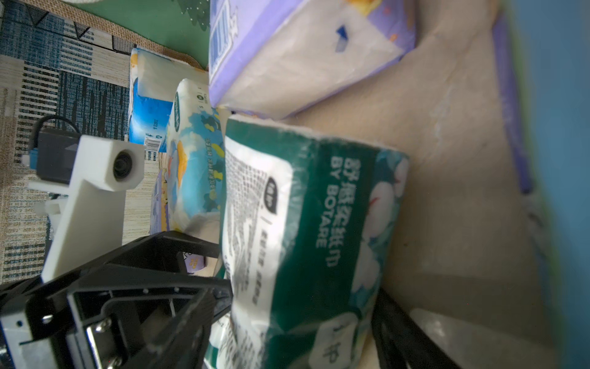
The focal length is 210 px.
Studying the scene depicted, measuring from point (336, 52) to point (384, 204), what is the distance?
60 mm

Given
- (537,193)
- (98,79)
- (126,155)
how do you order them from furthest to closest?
(98,79) → (126,155) → (537,193)

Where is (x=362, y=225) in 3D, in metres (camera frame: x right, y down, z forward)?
(0.022, 0.012, 0.064)

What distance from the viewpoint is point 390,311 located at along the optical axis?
0.079 meters

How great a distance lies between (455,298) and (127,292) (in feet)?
0.530

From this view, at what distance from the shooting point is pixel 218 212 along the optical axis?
172 mm

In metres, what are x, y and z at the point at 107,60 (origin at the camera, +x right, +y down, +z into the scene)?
(-0.559, -0.345, 0.627)

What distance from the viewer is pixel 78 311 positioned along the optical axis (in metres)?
0.108

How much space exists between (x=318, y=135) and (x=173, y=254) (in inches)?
7.09

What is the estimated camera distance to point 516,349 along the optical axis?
63 mm

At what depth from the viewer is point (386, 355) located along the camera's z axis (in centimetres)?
8.3

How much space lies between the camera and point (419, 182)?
0.087m

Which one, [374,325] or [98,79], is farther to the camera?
[98,79]

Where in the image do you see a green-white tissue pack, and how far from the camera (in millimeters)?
[303,223], 56 millimeters

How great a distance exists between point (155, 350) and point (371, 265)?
0.233 feet

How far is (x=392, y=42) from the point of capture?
0.081 meters

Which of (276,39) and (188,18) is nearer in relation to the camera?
(276,39)

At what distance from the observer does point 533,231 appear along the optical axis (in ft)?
0.204
